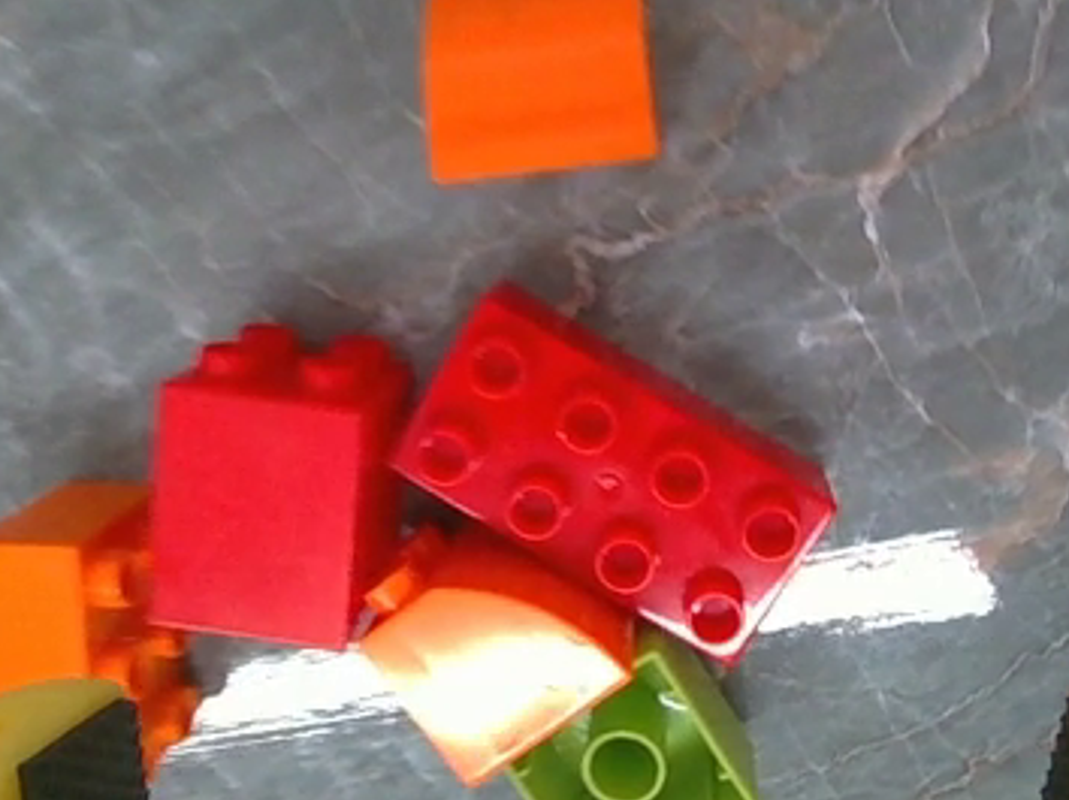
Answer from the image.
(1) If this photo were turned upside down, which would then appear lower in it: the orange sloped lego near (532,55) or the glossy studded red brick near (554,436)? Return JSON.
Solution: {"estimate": "the orange sloped lego"}
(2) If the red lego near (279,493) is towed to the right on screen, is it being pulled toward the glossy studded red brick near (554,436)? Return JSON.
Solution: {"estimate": "yes"}
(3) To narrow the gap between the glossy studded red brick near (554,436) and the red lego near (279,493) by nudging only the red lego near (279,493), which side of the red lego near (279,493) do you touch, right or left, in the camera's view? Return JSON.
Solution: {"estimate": "left"}
